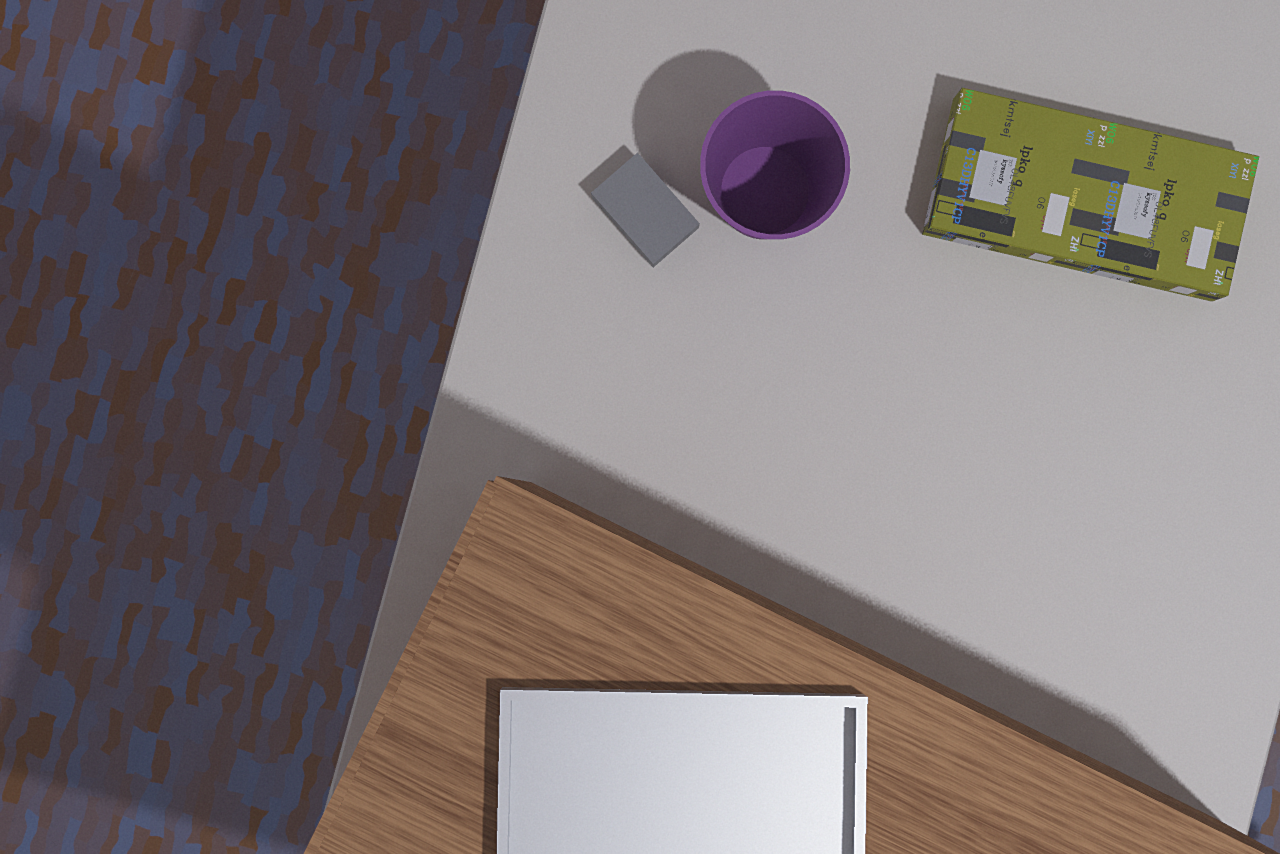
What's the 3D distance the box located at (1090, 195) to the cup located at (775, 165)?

0.19 m

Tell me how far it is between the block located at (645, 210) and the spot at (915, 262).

0.17 m

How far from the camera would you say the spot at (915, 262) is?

1.29 m

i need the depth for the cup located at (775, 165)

1.29 m

